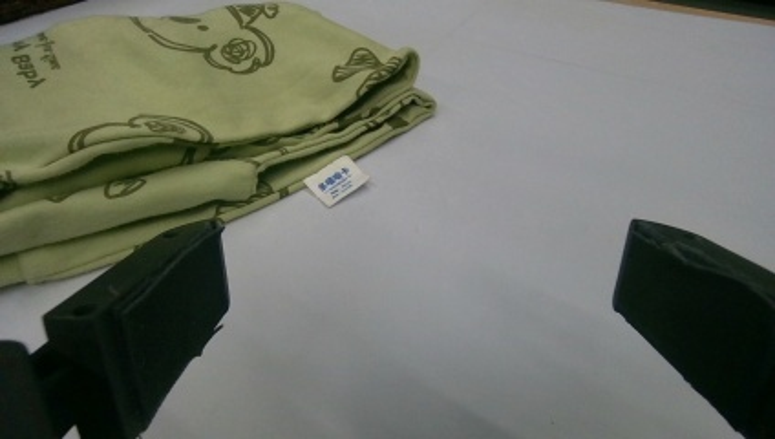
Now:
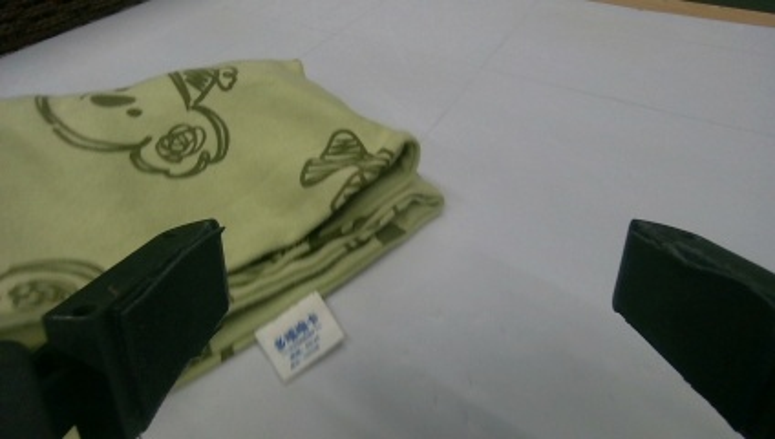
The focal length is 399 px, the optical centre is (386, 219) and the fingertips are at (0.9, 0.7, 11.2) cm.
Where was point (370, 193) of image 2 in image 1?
[382, 91]
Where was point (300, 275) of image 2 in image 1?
[333, 142]
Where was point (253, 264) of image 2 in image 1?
[297, 133]
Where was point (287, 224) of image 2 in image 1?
[322, 108]
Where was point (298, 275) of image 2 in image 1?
[332, 141]
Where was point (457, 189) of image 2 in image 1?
[445, 103]
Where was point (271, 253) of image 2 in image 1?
[310, 128]
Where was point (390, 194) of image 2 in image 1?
[397, 93]
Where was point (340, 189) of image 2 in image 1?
[363, 82]
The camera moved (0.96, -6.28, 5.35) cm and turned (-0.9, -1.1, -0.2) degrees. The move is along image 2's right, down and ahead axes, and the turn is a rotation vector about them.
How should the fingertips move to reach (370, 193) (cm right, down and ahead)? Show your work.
Same point in image 1: (382, 91)
Lens distortion: small
Without the rotation = (382, 91) rotated by (0.9, 1.1, 0.2) degrees = (390, 84)
Disparity in y = 84 - 193 = -109 px
Pixels from centre = 84 - 219 = -135 px
Depth = (focal length * move down - pixels from centre * move ahead) / disparity = (399 * (-6.28) - (-135) * 5.35) / (-109) = (-2505.72 - (-722.25)) / (-109) = -1783.47 / (-109) = 16.4 cm
Right of the camera = (x - centre x) * depth / focal length = (370 - 386) * 16.4 / 399 = -0.7 cm
Down from the camera = (y - centre y) * depth / focal length = (193 - 219) * 16.4 / 399 = -1.1 cm
From the fingertips = (right, down, depth) - fingertips = (-0.7, -1.1, 16.4) - (0.9, 0.7, 11.2) = (-1.6, -1.8, 5.2) cm
Between the fingers? no
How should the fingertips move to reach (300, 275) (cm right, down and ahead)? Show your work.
Same point in image 1: (333, 142)
Lens distortion: small
Without the rotation = (333, 142) rotated by (0.9, 1.1, 0.2) degrees = (341, 135)
Disparity in y = 135 - 275 = -140 px
Pixels from centre = 135 - 219 = -84 px
Depth = (focal length * move down - pixels from centre * move ahead) / disparity = (399 * (-6.28) - (-84) * 5.35) / (-140) = (-2505.72 - (-449.4)) / (-140) = -2056.32 / (-140) = 14.7 cm
Right of the camera = (x - centre x) * depth / focal length = (300 - 386) * 14.7 / 399 = -3.2 cm
Down from the camera = (y - centre y) * depth / focal length = (275 - 219) * 14.7 / 399 = 2.1 cm
From the fingertips = (right, down, depth) - fingertips = (-3.2, 2.1, 14.7) - (0.9, 0.7, 11.2) = (-4.1, 1.4, 3.5) cm
Between the fingers? no
